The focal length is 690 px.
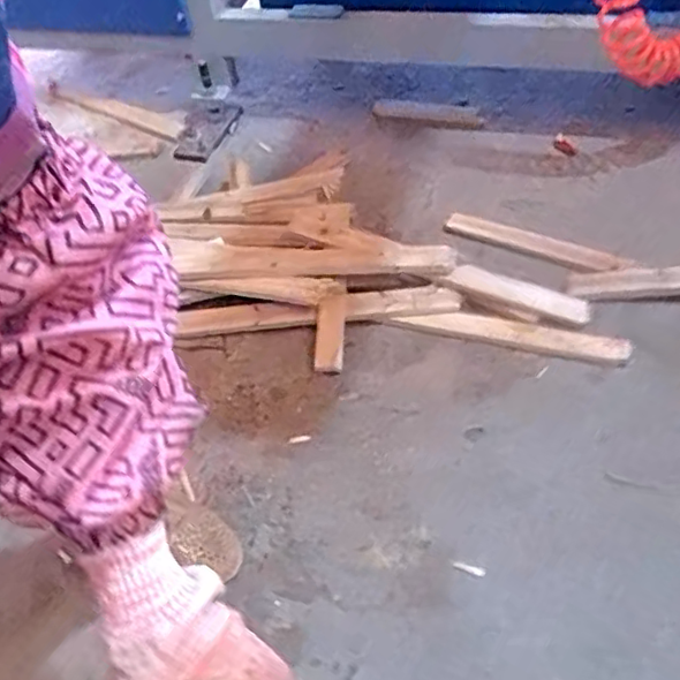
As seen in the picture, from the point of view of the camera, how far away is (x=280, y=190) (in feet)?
4.02

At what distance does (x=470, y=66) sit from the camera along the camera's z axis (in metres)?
1.34

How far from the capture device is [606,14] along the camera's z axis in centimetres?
108.2

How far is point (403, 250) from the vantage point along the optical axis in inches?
42.91

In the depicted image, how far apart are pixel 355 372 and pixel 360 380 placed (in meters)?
0.01

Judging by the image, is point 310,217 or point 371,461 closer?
point 371,461

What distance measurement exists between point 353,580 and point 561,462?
1.041 ft

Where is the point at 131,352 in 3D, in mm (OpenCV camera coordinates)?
(-112, 6, 371)

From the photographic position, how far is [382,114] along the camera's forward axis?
144.2 cm

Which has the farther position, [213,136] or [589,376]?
[213,136]

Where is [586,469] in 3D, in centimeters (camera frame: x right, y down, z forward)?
(32.0, 16.8, 90.5)

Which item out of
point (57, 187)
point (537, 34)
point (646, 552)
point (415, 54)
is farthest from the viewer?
point (415, 54)

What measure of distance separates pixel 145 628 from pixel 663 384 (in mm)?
809

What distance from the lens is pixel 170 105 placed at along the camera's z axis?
152.8cm

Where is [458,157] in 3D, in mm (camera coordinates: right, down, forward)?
(225, -348, 1320)

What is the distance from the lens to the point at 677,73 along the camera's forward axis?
1164mm

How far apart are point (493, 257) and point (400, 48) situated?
503mm

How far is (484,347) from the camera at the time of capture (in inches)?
40.42

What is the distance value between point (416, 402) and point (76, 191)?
701 millimetres

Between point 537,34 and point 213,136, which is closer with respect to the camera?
point 537,34

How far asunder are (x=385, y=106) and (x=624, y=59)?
0.49m

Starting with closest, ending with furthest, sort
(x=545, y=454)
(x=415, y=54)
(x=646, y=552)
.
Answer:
(x=646, y=552) → (x=545, y=454) → (x=415, y=54)

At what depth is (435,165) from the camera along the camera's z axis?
133.7 centimetres
